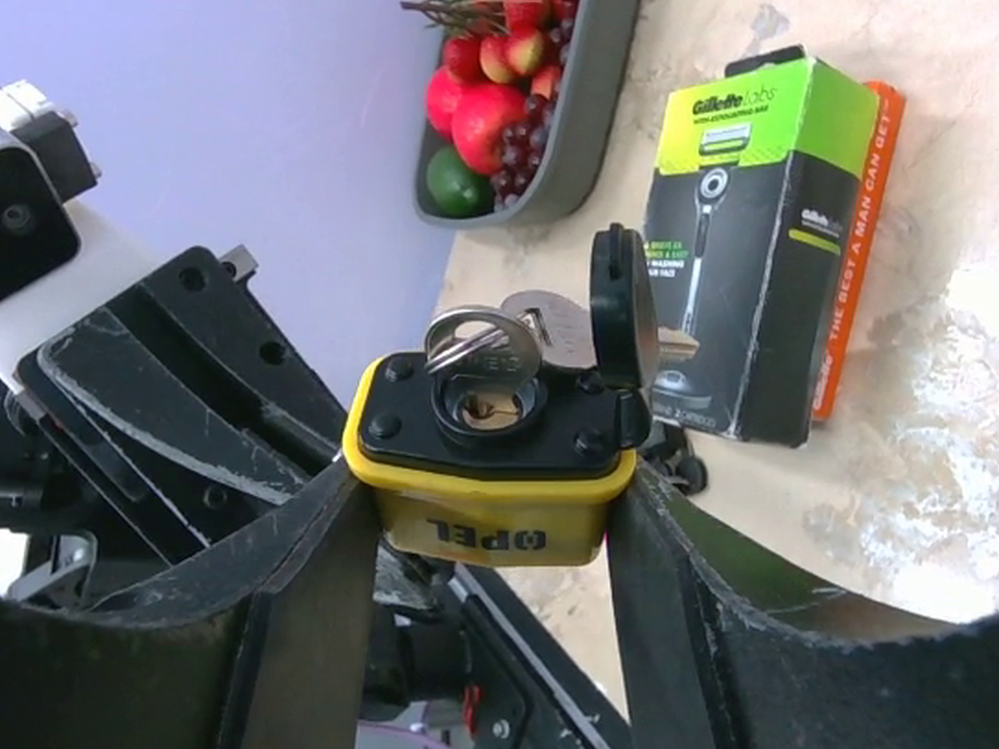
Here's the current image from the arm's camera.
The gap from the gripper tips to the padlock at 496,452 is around 28 millimetres.
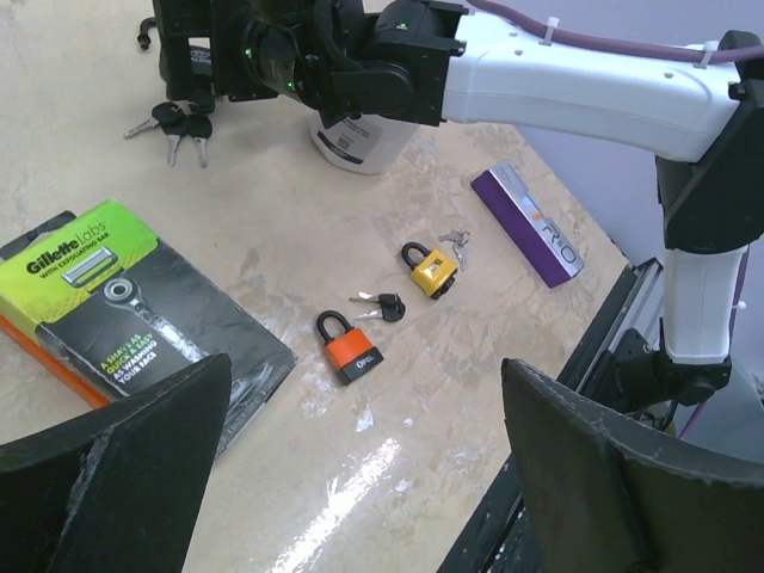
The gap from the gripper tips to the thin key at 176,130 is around 423 millimetres.
